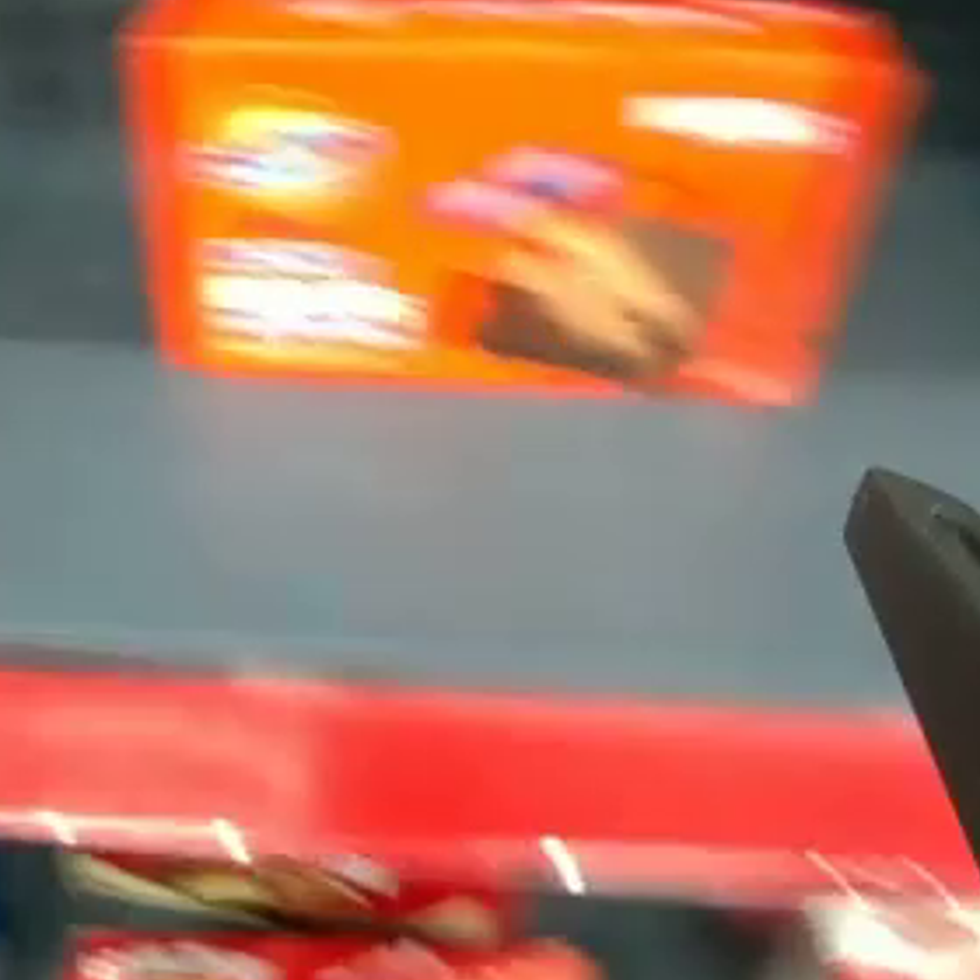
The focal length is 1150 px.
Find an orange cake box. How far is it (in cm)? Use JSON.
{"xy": [488, 194], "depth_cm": 32.6}
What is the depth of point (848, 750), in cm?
26.9
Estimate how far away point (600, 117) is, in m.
0.312
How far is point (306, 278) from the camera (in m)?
0.343
